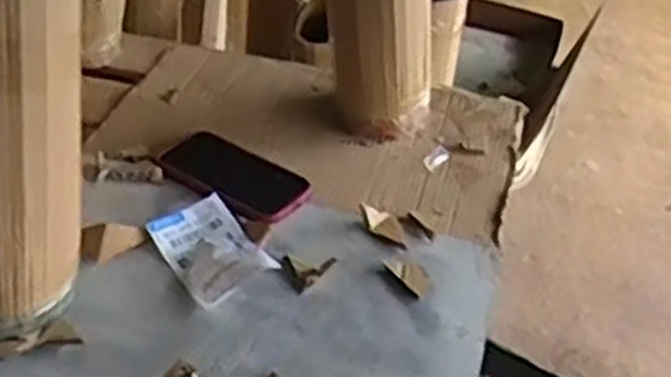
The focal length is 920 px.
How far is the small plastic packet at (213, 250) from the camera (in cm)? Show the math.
Edge pixels: (164, 215), (225, 299)
Physical span: about 9.7 cm
Span in the image = sqrt((225 - 164)^2 + (299 - 215)^2) = 104 px
Distance from the camera = focal length * physical span / span in the image = 920 * 9.7 / 104 = 85.8 cm
